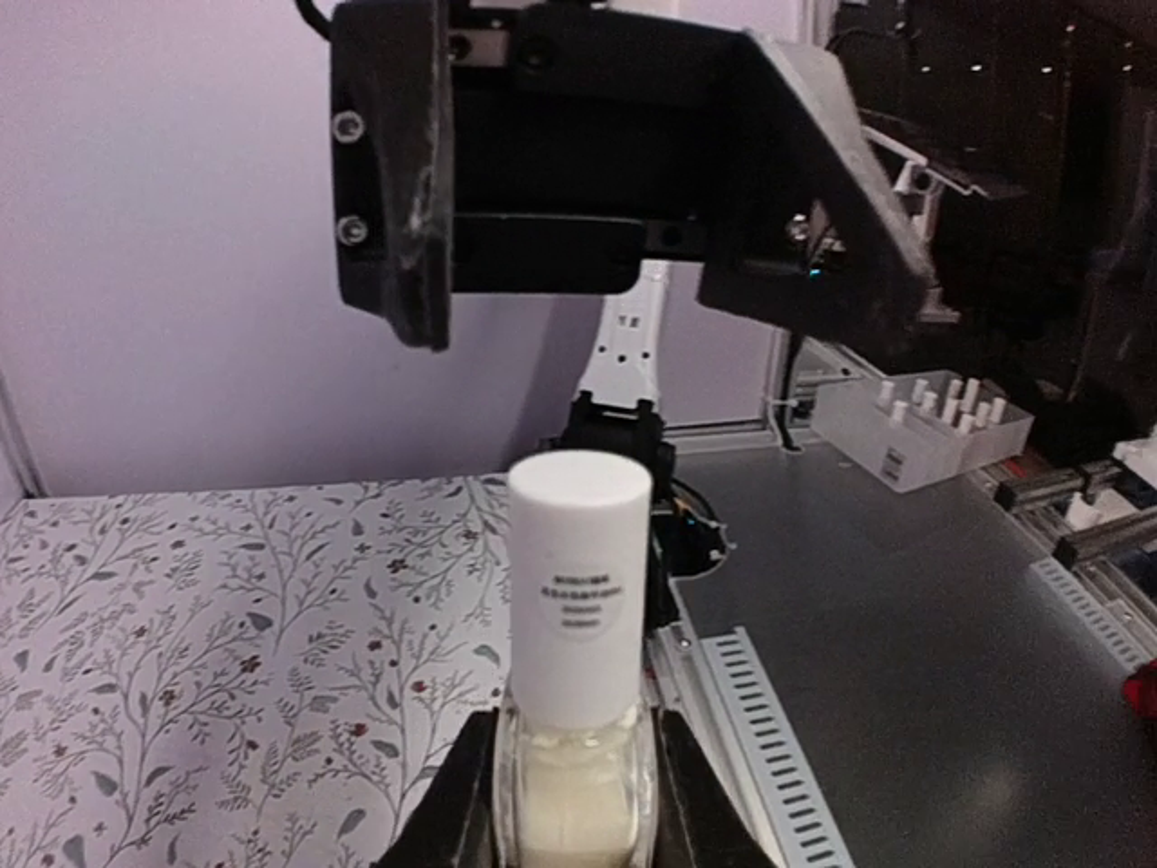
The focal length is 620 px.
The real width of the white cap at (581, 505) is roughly 1.4 cm.
